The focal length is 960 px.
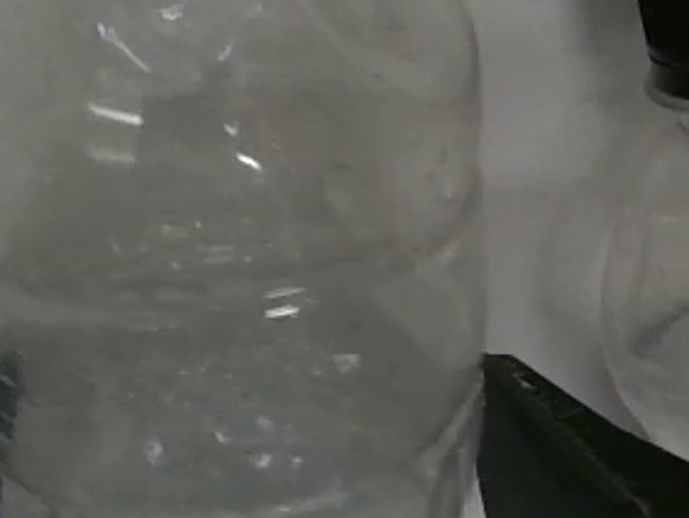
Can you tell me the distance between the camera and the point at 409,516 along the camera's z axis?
0.140 m

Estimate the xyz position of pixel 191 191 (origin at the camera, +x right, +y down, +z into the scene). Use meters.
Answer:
(-0.019, -0.008, 0.119)

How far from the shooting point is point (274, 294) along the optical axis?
0.400ft

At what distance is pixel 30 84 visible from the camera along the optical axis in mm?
115

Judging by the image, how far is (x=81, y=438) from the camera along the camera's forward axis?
12.0 cm

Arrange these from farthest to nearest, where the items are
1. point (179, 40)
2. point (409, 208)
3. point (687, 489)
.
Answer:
point (409, 208) → point (179, 40) → point (687, 489)

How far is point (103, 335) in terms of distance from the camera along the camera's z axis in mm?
118

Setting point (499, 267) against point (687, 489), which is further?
point (499, 267)

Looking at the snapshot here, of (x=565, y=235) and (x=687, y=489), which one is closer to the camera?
(x=687, y=489)

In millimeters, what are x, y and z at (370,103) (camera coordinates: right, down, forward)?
(3, -21, 130)

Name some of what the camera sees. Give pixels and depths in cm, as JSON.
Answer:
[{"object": "white-capped bottle", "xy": [206, 257], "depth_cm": 11.9}]

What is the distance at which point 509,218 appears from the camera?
6.21 inches

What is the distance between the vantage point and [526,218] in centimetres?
15.8

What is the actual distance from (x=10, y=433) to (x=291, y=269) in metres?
0.043

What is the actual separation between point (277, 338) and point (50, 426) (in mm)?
31

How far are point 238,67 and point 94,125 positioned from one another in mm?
19

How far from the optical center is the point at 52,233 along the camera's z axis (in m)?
0.117

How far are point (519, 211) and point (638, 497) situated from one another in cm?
7.4
